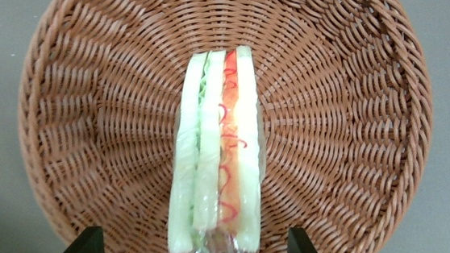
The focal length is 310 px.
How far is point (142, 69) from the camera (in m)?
0.26
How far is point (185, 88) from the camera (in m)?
0.21
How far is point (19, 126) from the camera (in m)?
0.23
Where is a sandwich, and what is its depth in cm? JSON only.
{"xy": [217, 156], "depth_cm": 18.0}
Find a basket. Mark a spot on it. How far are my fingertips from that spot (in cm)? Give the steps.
Where the fingertips would meet: pixel (198, 232), depth ≈ 16.3 cm
Basket: pixel (91, 96), depth ≈ 25.9 cm
Ahead = object depth - fingertip depth = 25.9 - 16.3 = 9.6 cm
Right of the fingertips ≈ -9.6 cm
Down from the fingertips ≈ -8.2 cm
Straight-line distance = √(ahead² + right² + down²) = √(9.6² + (-9.6)² + (-8.2)²) = 15.9 cm
